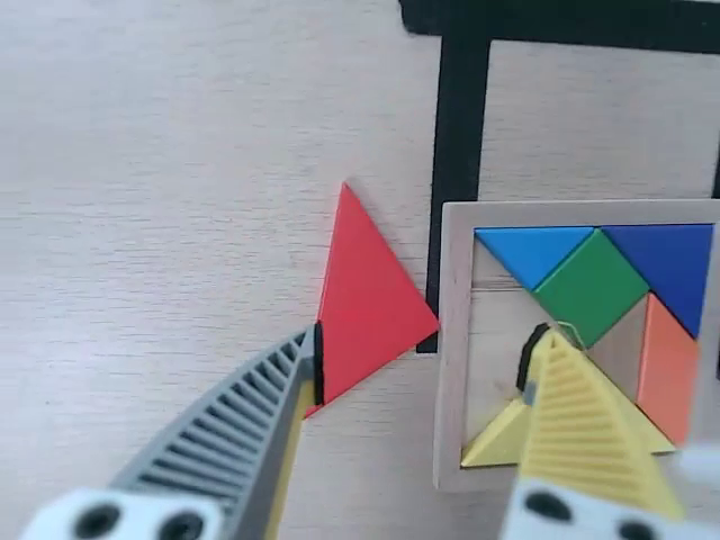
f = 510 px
1. What is the depth value of the red triangle at (367, 298)? Measure in inches. No need to be exact.
8 in
2. Please report the distance between the lens and the point at (570, 53). Measure in inches. No need to be exact.
8 in
3. So how far away from us is the point at (402, 116) in this picture? Measure in inches. No need to be exact.
8 in
4. Taking depth into account, what's the distance between the red triangle at (367, 298) and the point at (485, 447)? Measure in inches. No need to be exact.
3 in
5. Estimate the distance that separates the point at (402, 116) and the point at (150, 245). Measure in inches. No need to be exact.
4 in
6. The point at (485, 447) — depth? Measure in inches. No need to be exact.
8 in
